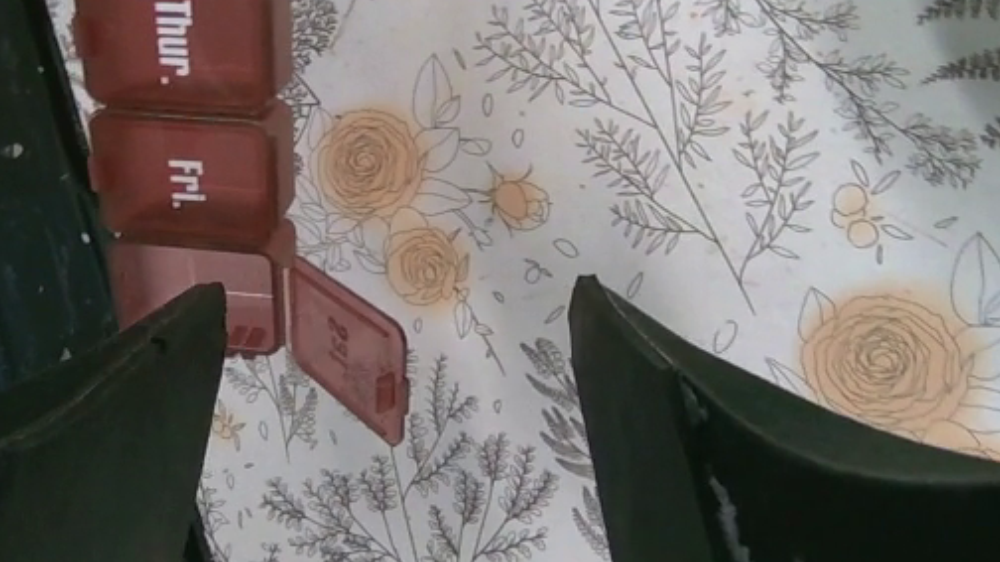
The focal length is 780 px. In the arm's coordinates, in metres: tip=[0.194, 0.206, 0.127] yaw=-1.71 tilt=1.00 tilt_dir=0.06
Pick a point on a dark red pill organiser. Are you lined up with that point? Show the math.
Dark red pill organiser: at (181, 18)
Spot straight below the gripper: (505, 291)
Error right in the image ≈ -0.037 m
Error up in the image ≈ 0.052 m
Image right, in the arm's axes = (cos(yaw), sin(yaw)) = (cos(-1.71), sin(-1.71)) = (-0.139, -0.990)
Image up, in the arm's axes = (-sin(yaw), cos(yaw)) = (0.990, -0.139)
Move = error right × image right + error up × image up = -0.037 × (-0.139, -0.990) + 0.052 × (0.990, -0.139) = (0.057, 0.029) m
New position = tip + move = (0.194, 0.206) + (0.057, 0.029) = (0.251, 0.235) m
Length of the move = √(0.057² + 0.029²) = 0.064 m
Lined up (within 0.02 m)? 0.064 ≥ 0.02, so no
